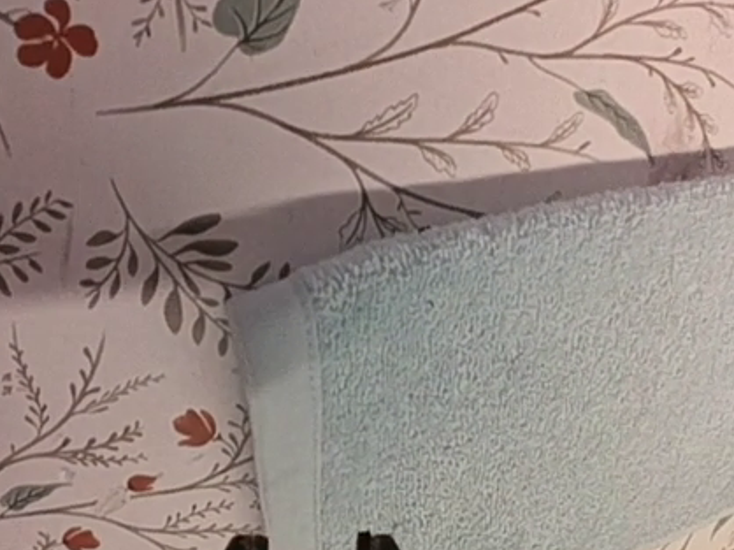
What's the range from the camera to the surface at column 647, row 466 (meters)? -> 0.200 m.
So how far away from us is the surface at column 671, row 14 in this picture (meters)? -> 0.150 m.
Farther one, the surface at column 85, row 283 or the surface at column 705, row 427? -> The surface at column 705, row 427.
